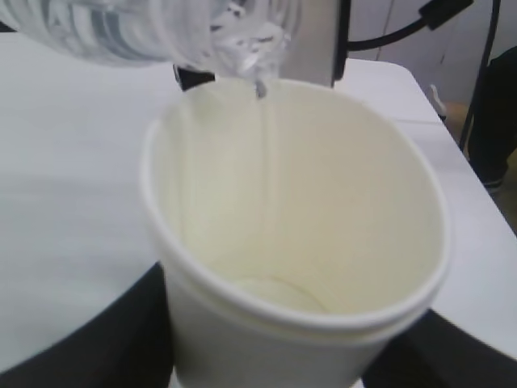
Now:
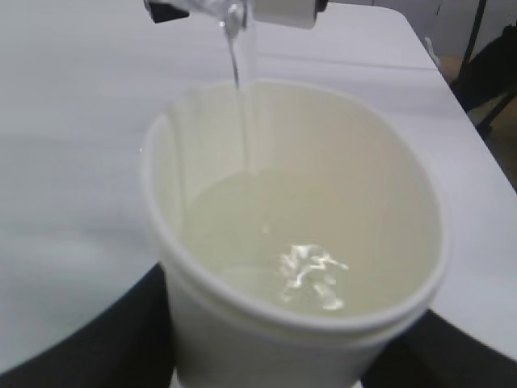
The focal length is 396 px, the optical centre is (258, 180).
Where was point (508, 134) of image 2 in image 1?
[515, 180]
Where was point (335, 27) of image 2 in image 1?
[344, 81]
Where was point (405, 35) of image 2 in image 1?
[412, 90]
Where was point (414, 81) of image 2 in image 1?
[421, 134]
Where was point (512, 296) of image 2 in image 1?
out of view
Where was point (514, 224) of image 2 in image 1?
out of view
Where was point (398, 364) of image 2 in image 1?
on the gripper
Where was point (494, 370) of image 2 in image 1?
on the gripper
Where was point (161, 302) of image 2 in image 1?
on the gripper
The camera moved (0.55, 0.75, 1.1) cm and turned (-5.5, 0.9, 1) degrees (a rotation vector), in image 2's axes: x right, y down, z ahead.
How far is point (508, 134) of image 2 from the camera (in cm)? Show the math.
In image 1: (515, 180)
Lens distortion: small
With the camera's turn undone = (515, 180) rotated by (5.5, -0.9, -1) degrees = (507, 138)
Shift in y = 138 - 134 = 4 px, too small to triangulate
Estimated depth ≈ 135.3 cm
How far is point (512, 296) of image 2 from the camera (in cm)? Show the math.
In image 1: out of view, so can't triangulate
Estimated depth ≈ 19.7 cm
